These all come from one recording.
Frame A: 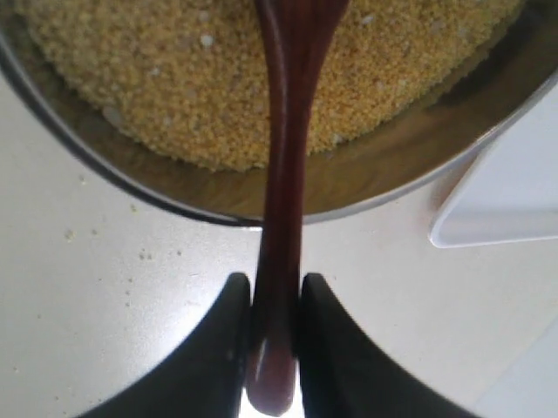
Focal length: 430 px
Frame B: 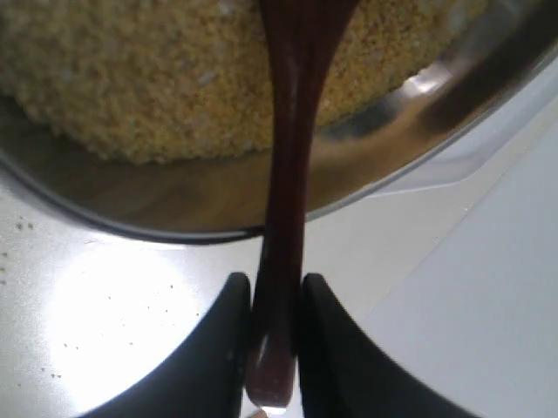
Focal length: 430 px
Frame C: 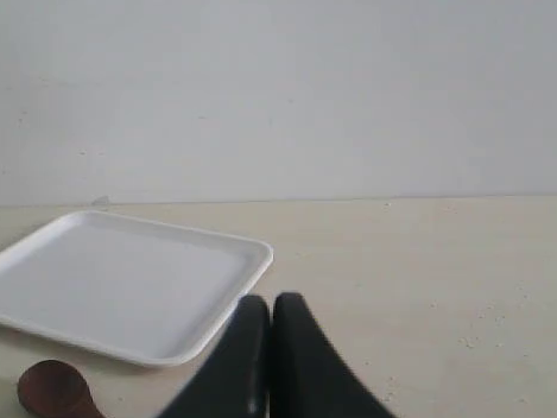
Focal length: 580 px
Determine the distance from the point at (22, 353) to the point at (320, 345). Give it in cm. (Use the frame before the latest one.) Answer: 21.2 centimetres
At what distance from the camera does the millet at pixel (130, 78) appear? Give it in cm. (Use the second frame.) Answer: 7.3 centimetres
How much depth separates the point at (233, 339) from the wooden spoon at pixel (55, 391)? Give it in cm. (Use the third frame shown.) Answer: 31.5 centimetres
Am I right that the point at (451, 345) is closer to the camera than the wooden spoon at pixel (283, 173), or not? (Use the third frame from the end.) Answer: no
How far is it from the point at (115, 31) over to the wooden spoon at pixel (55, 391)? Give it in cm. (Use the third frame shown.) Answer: 37.5 centimetres
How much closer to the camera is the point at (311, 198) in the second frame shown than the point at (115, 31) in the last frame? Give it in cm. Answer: 49.6 centimetres
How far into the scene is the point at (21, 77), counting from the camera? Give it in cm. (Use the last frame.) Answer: 63.8 centimetres
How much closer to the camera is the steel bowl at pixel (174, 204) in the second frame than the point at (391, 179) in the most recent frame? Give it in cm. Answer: 61.6 centimetres
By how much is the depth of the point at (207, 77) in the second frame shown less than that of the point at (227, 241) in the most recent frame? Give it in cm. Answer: 51.7 centimetres
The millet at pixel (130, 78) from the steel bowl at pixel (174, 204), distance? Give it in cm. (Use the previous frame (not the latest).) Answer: 2.5 centimetres
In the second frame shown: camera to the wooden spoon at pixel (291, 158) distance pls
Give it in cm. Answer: 9.5 centimetres
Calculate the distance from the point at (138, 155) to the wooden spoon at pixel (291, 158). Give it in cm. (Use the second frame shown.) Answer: 3.2 centimetres
